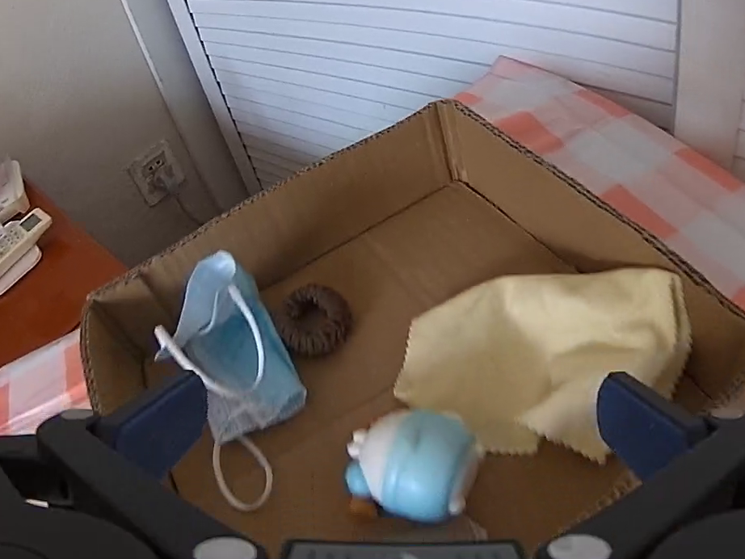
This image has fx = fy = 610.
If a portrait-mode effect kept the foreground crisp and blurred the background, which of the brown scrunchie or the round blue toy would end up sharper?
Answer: The round blue toy.
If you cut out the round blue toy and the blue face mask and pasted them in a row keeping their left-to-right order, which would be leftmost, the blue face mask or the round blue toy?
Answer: The blue face mask.
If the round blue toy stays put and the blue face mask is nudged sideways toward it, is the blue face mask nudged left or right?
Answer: Right.
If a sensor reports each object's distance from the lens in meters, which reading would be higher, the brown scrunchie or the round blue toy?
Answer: The brown scrunchie.
